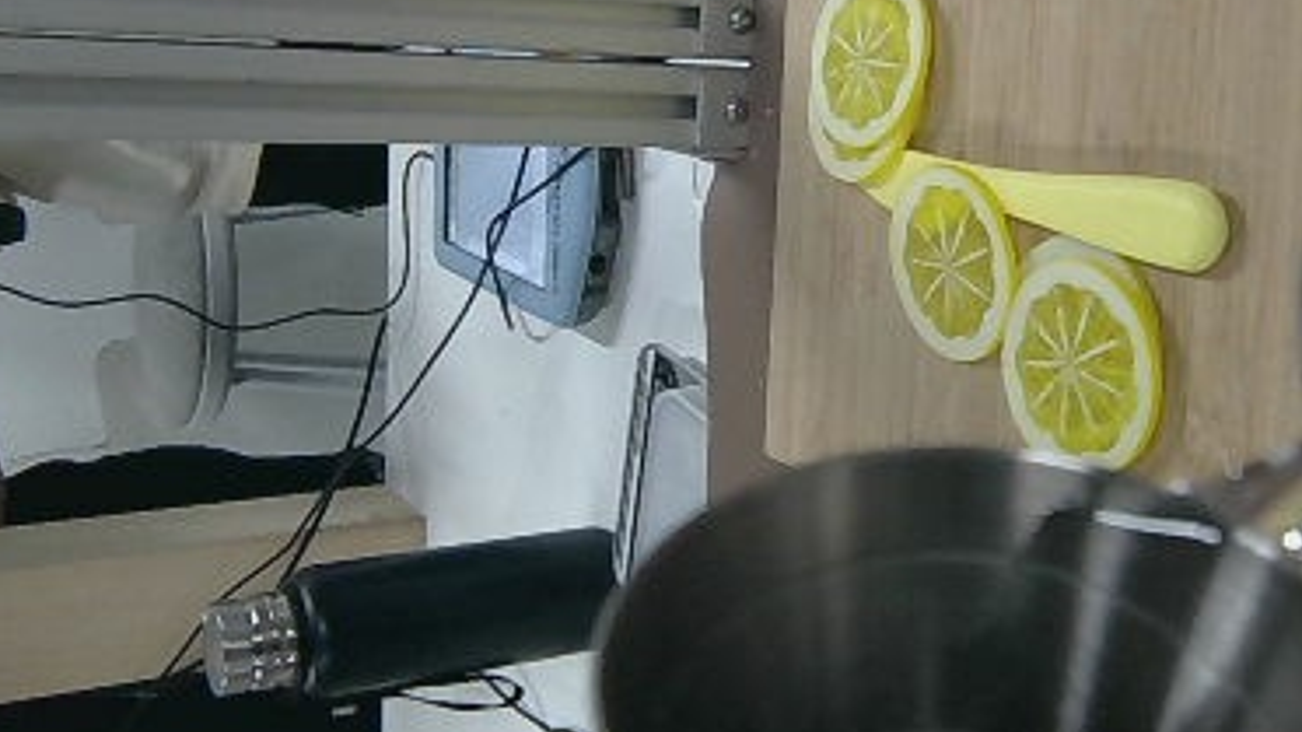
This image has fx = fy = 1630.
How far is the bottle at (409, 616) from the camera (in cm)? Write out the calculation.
True size ≈ 6.7 cm
Edge pixels: (400, 556), (419, 681)
Size in pixels = sqrt((419 - 400)^2 + (681 - 556)^2) = 126 px
Distance from the camera = focal length * true size / size in pixels = 1630 * 6.7 / 126 = 86.7 cm
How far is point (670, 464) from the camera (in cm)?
82.9
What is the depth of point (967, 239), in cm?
46.5
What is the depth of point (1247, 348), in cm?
39.0
